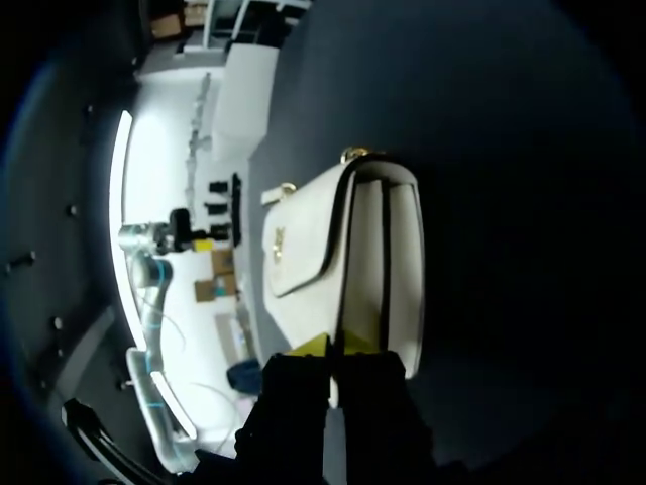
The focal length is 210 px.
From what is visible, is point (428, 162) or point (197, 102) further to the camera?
point (197, 102)

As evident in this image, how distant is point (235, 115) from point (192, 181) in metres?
1.691

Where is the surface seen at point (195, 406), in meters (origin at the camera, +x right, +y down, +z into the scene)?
(-2.236, 2.509, 2.246)

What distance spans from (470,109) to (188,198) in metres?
2.206

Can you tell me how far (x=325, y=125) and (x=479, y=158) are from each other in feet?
0.601

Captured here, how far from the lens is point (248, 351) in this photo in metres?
2.723

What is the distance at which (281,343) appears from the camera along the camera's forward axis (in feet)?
1.559

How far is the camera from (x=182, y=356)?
2.191 metres

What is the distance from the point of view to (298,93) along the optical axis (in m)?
0.285

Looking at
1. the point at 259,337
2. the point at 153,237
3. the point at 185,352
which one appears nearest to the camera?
the point at 153,237

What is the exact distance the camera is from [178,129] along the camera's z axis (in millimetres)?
1991

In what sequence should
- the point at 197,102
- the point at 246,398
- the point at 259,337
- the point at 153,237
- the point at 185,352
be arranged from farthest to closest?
the point at 246,398 → the point at 185,352 → the point at 197,102 → the point at 259,337 → the point at 153,237

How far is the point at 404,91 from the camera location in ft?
0.381

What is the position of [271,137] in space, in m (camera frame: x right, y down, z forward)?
(-0.145, -0.264, 0.434)

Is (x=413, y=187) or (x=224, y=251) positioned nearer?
(x=413, y=187)

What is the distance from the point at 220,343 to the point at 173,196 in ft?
6.859

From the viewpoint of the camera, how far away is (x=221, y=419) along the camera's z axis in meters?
2.500

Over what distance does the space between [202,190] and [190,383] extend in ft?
8.878

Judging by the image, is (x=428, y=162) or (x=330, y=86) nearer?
(x=428, y=162)

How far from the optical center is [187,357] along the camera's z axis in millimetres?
2235

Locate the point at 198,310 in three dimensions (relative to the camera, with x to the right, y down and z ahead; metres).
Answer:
(-1.746, 0.763, 2.311)

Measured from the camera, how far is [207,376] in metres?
2.417

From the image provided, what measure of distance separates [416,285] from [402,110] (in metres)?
0.120
